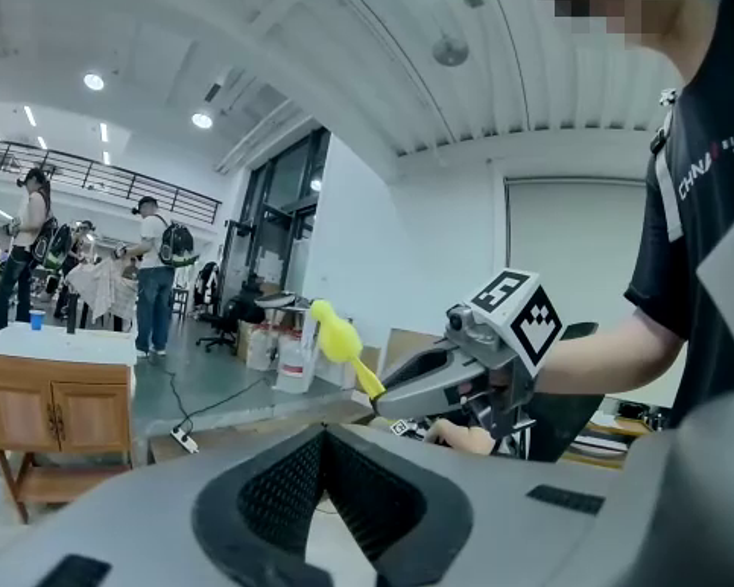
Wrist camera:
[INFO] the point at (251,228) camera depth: 4.66 metres
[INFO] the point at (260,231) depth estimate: 3.62 metres
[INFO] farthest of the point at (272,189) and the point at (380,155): the point at (272,189)
